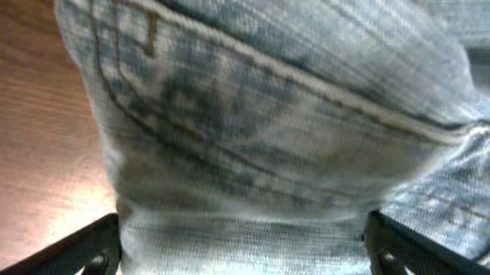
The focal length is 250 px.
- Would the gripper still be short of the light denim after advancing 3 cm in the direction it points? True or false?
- false
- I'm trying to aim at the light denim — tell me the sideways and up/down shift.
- Move the gripper 1.7 cm to the right and 4.1 cm up.
